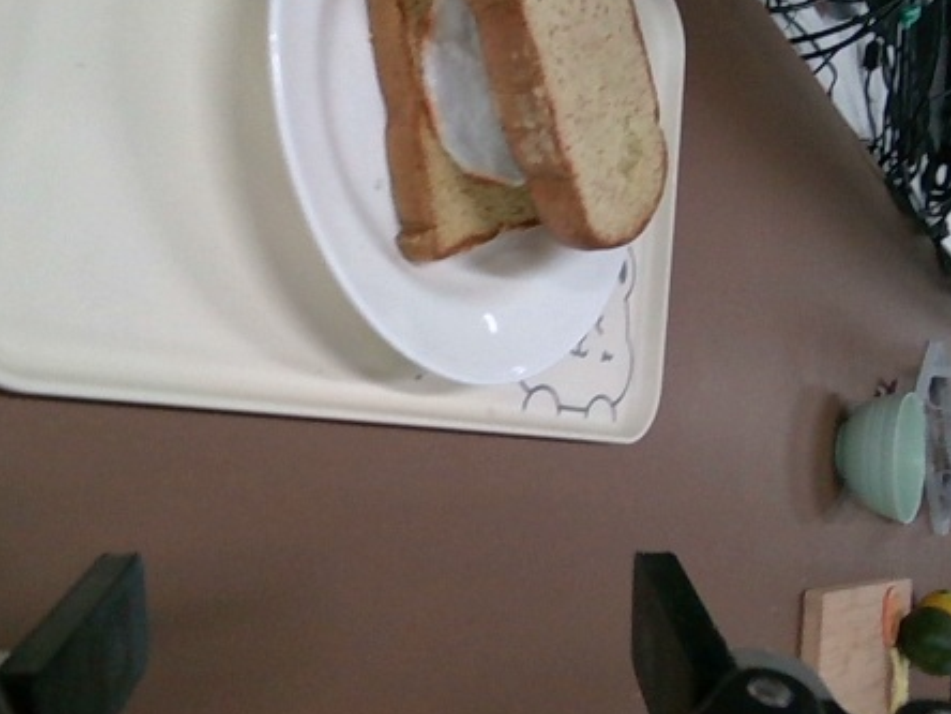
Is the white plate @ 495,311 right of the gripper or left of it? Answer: Right.
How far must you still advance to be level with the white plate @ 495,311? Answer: Around 19.2 cm.
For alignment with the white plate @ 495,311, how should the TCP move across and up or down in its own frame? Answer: 3.2 cm to the right; 2.2 cm up.
